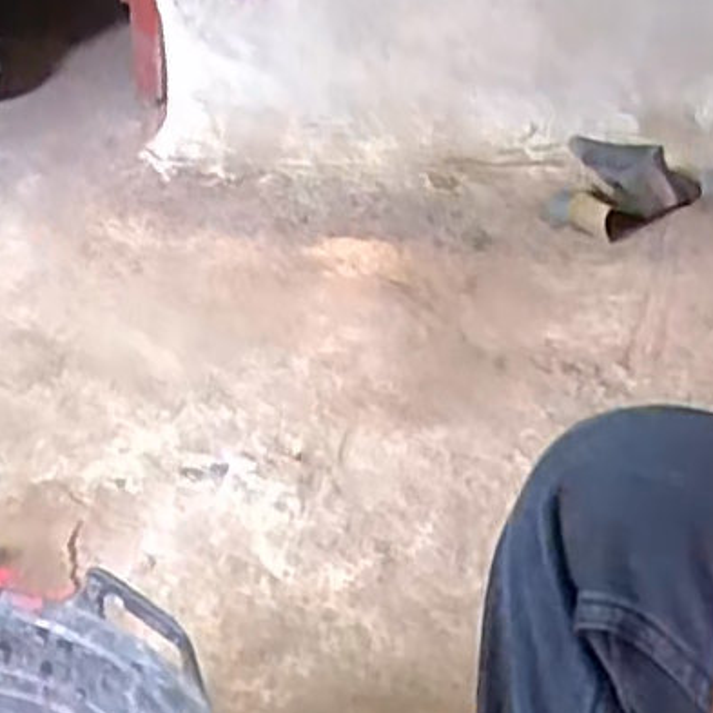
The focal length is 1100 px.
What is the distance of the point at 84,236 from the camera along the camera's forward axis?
1519 millimetres

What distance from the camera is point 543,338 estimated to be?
1268 millimetres

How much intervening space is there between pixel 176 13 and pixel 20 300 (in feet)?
1.655

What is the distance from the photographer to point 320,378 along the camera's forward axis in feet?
3.946

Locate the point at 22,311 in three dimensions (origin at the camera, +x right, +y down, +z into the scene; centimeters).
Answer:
(-42.5, -5.7, 136.9)

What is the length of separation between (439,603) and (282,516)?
6.90 inches

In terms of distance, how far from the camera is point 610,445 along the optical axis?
416mm

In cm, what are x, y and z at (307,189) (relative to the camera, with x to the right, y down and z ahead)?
(-7.1, -24.2, 158.1)

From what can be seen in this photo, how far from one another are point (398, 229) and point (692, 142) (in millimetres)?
430

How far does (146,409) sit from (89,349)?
6.46 inches

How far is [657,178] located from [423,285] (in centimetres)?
37.4

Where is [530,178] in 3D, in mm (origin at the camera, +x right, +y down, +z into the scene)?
(250, -256, 1587)

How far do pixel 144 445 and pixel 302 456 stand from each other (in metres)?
0.165

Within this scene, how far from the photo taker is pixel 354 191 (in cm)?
158.6

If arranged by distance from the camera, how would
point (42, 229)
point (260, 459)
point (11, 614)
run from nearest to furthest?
point (11, 614) < point (260, 459) < point (42, 229)

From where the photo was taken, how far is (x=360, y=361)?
1230 mm

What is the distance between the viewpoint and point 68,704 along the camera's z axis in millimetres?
686

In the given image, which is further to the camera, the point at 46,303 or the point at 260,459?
the point at 46,303

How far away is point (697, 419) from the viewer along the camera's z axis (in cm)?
43.7

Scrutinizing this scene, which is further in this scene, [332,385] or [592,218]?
[592,218]

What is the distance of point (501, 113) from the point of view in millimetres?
1576

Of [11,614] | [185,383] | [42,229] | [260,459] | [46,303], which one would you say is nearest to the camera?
[11,614]

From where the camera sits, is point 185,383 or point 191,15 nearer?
point 185,383
